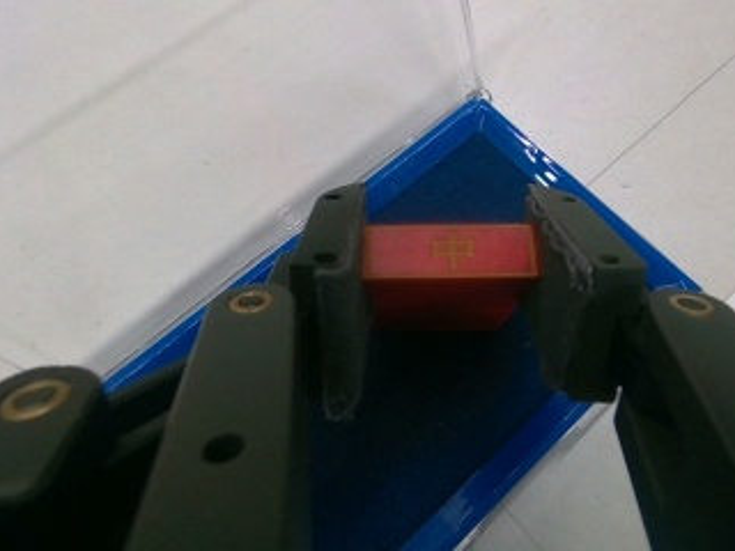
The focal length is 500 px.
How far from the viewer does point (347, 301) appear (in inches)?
3.12

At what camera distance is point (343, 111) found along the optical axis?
0.168 meters

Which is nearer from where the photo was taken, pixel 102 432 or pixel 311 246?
pixel 102 432

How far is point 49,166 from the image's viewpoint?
17.0cm

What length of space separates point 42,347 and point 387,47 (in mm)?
144

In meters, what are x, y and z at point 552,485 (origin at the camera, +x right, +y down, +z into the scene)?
(0.047, 0.054, 0.123)

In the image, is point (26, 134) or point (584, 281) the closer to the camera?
point (584, 281)

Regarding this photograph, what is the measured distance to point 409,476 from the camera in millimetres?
114

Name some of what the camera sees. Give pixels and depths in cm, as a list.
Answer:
- red block (449, 269): 8.7 cm
- blue tray (499, 483): 11.1 cm

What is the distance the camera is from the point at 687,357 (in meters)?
0.061

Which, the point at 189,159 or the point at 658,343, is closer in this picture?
the point at 658,343

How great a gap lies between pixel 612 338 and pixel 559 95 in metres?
0.114

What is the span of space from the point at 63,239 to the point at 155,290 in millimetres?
35

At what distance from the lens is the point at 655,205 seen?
5.74 inches

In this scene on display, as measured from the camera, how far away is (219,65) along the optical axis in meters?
0.179

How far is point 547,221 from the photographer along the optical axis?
3.53 inches

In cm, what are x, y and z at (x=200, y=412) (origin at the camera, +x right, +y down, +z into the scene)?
(-1.9, 1.5, 5.8)
